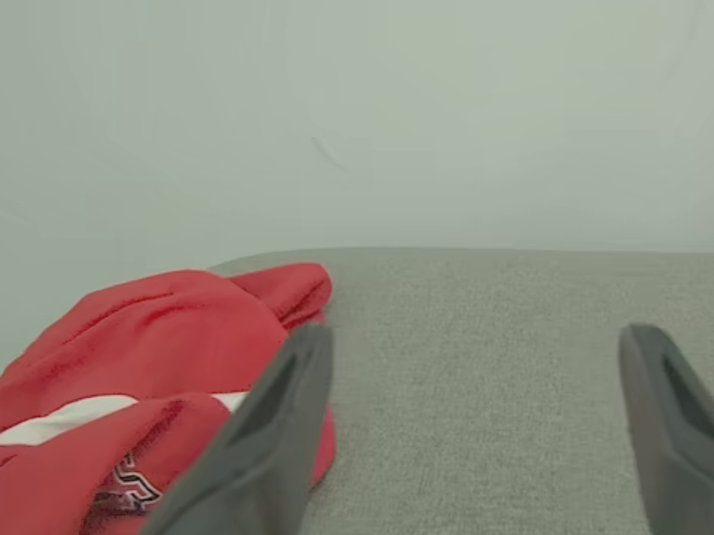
Depth-wise, of the surface at <237, 136> and the surface at <371, 446>, the nearer is the surface at <371, 446>.
The distance from the camera to the surface at <102, 520> is 28.0 centimeters.
Relative to the camera, the surface at <498, 200> sits at a depth of 60.9 centimeters.
A straight line from the surface at <237, 136> to the surface at <371, 446> would be 41.2 centimeters long.
The surface at <239, 169> is at a depth of 66.8 centimeters.
The estimated depth of the surface at <340, 514> from the camera is 27.4 centimeters.
